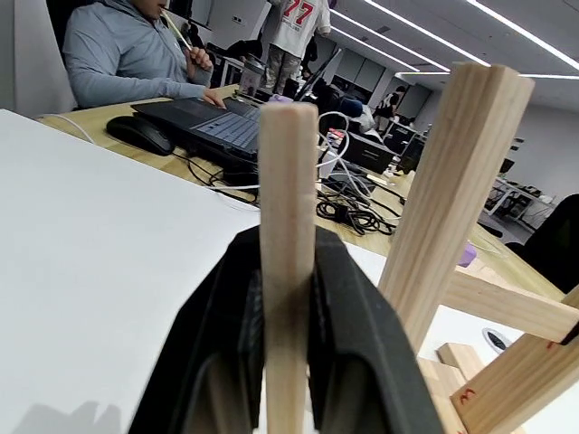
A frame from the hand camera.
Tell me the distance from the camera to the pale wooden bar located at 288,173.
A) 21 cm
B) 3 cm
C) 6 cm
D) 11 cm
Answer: C) 6 cm
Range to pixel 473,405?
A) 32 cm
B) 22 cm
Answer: B) 22 cm
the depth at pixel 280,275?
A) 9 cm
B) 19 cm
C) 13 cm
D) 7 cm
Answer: D) 7 cm
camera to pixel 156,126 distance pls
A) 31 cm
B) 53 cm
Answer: B) 53 cm
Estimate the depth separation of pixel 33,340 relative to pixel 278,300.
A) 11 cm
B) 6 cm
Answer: A) 11 cm
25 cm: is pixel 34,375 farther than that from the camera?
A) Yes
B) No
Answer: B) No
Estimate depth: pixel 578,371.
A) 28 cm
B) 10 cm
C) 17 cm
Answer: C) 17 cm
